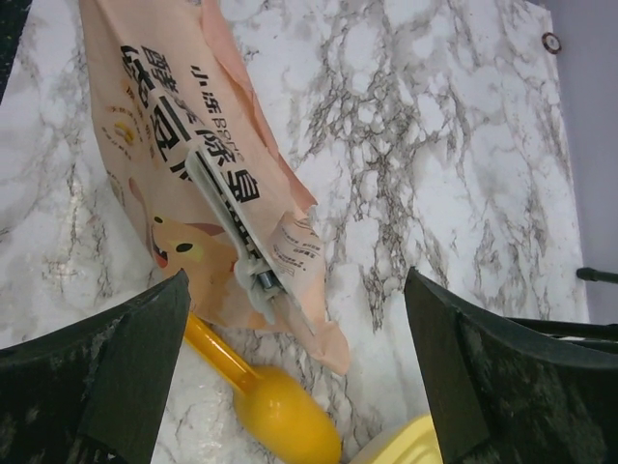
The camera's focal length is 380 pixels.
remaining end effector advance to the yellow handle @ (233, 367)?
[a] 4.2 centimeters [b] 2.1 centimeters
[a]
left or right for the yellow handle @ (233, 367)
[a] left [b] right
[a]
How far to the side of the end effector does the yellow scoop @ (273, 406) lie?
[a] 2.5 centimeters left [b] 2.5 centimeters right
[a]
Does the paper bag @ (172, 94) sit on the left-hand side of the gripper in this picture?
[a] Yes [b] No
[a]
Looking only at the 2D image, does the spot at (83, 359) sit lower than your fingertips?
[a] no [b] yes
[b]
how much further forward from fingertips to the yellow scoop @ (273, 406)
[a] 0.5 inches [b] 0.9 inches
[a]
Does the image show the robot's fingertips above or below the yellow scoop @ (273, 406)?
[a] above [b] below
[a]
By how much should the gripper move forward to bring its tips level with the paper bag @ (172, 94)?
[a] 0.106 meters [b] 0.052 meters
[a]
